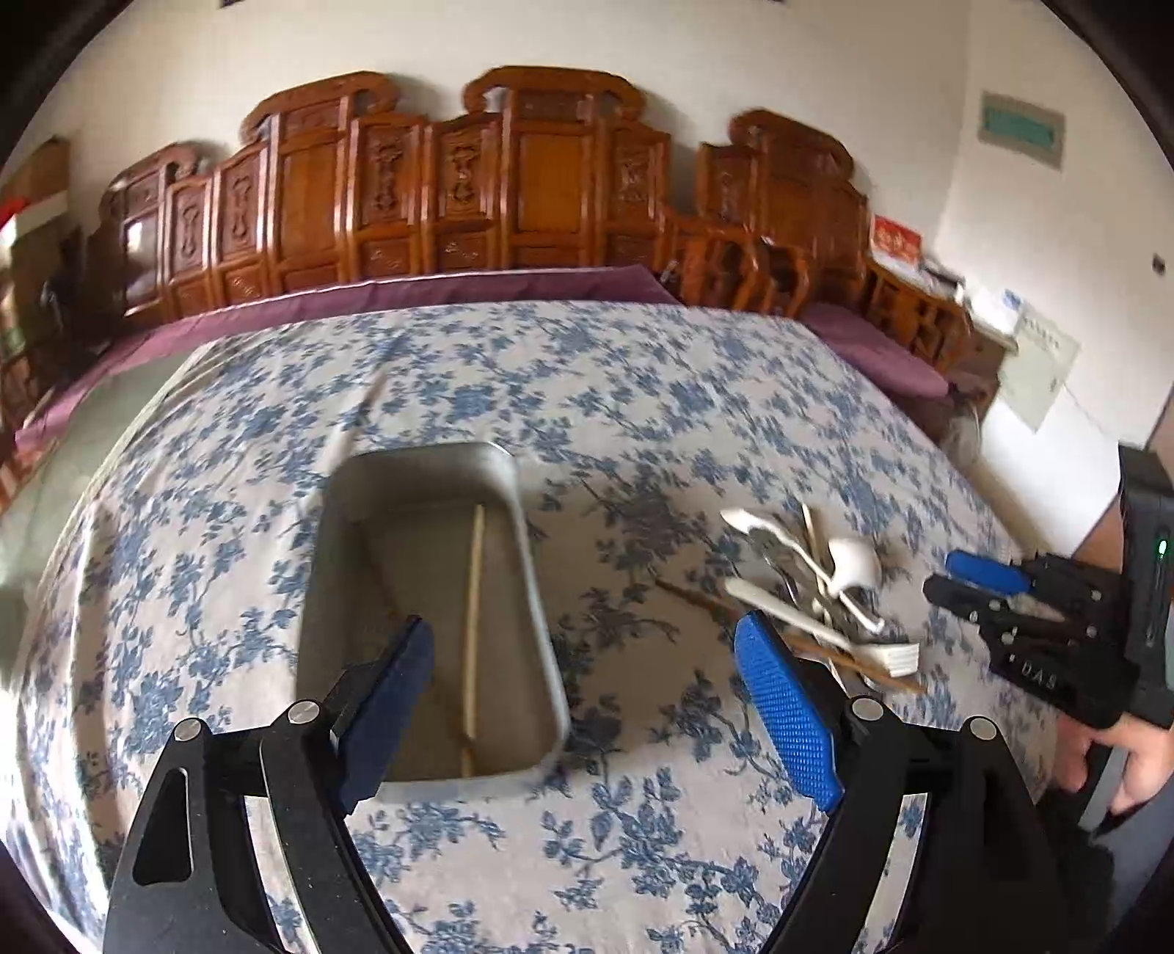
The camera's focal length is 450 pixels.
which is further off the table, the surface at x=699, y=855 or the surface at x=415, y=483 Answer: the surface at x=415, y=483
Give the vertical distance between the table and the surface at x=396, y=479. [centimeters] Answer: about 3.2 centimetres
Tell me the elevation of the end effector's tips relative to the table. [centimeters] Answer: about 12.1 centimetres
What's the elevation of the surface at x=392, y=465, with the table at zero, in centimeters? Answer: about 4.3 centimetres
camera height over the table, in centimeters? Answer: about 23.6 centimetres
